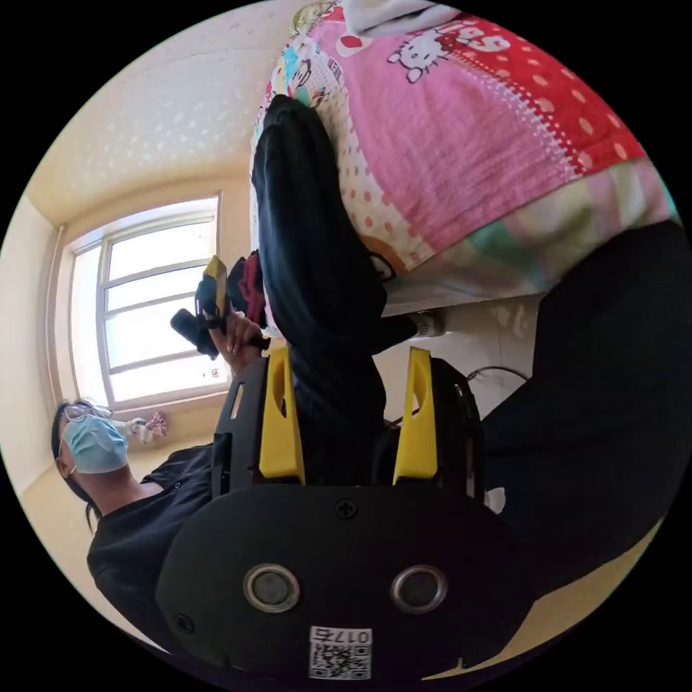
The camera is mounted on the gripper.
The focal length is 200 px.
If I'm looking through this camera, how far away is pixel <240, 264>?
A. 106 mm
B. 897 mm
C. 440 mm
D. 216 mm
B. 897 mm
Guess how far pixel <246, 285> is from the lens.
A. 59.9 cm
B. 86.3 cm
B. 86.3 cm
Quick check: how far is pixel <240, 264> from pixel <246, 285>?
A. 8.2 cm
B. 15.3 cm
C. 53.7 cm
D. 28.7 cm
B. 15.3 cm
